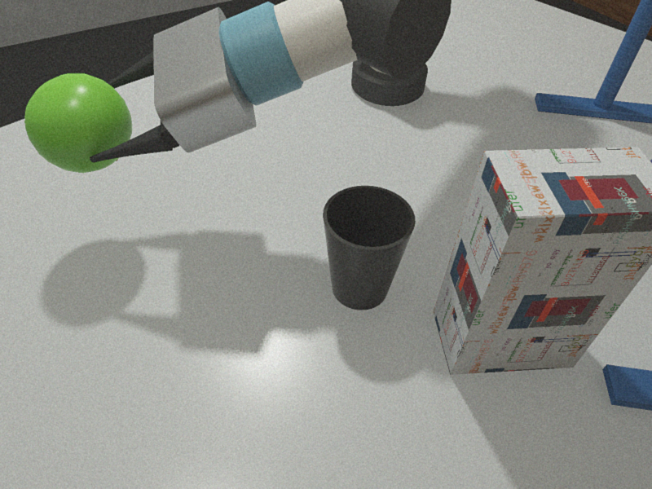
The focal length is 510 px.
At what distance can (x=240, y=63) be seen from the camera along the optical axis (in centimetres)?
36.5

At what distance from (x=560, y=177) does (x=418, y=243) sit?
206 mm

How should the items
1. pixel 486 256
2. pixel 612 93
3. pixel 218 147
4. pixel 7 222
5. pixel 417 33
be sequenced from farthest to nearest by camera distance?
pixel 612 93 > pixel 218 147 > pixel 7 222 > pixel 417 33 > pixel 486 256

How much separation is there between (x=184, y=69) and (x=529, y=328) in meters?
0.308

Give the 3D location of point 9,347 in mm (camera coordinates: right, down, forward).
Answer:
(-250, 81, 403)

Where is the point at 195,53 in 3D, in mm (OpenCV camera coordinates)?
(-96, -141, 377)

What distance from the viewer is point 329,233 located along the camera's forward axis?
1.243 feet

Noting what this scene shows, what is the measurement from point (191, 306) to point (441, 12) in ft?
0.999

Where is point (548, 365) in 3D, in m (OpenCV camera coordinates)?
(0.174, 0.095, 0.401)

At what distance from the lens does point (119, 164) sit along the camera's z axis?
0.562 metres

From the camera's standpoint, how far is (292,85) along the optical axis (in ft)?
1.263

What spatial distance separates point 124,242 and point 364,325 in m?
0.240

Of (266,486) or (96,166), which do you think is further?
(96,166)

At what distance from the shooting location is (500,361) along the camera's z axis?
389mm

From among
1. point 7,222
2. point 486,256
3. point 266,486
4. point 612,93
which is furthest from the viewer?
point 612,93

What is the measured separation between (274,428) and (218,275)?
0.497 feet

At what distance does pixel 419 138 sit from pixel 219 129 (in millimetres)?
305

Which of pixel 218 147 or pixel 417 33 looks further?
pixel 218 147

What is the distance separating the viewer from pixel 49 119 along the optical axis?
14.77 inches

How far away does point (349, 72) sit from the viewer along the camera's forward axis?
28.21 inches

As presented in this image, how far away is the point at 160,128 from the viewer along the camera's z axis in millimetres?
373

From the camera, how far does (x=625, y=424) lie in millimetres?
377

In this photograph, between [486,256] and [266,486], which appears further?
[266,486]
